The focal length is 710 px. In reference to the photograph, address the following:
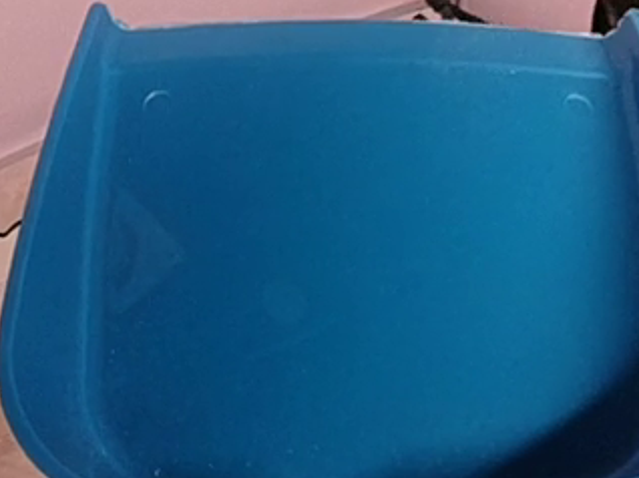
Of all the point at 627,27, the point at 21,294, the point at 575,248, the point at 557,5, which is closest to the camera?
the point at 21,294

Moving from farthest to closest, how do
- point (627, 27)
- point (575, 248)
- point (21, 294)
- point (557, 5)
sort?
point (557, 5) > point (627, 27) > point (575, 248) > point (21, 294)

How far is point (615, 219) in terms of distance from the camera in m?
0.124

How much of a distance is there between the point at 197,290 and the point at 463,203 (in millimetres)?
49

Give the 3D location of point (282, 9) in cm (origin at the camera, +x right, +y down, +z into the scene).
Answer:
(-4.5, -26.2, 78.3)

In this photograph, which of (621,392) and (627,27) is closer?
(621,392)

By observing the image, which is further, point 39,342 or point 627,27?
point 627,27

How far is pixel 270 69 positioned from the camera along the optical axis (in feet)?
0.467

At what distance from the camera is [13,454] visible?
1.388 feet

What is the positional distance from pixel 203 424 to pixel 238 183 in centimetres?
4.5

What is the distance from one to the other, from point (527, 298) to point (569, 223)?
0.018m

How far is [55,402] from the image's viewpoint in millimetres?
102

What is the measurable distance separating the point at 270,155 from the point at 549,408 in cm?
6.8

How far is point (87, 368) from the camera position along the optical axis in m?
0.114

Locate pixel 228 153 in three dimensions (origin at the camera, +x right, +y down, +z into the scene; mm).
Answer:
(-17, -16, 133)

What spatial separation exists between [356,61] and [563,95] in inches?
1.69

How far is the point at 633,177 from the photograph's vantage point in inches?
5.02

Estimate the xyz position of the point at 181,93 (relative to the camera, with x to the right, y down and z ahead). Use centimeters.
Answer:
(-2.8, -3.0, 14.1)

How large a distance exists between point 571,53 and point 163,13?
2.001 ft

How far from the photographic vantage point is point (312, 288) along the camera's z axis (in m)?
0.120

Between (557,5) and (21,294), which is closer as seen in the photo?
(21,294)

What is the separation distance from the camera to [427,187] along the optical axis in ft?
0.420

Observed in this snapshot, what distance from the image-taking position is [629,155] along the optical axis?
0.427ft
